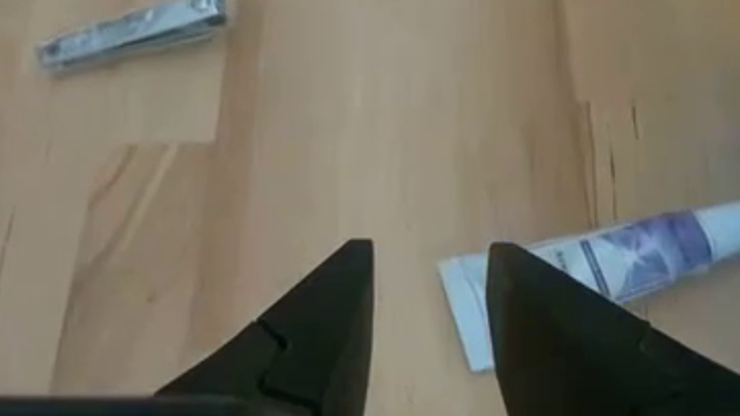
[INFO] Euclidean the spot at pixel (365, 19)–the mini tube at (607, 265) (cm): 14
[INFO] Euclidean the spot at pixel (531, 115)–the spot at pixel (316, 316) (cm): 19
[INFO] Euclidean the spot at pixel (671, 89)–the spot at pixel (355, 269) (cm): 20
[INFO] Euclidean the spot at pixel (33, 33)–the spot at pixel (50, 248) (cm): 10
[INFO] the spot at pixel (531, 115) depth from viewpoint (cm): 25
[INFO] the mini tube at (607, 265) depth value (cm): 21
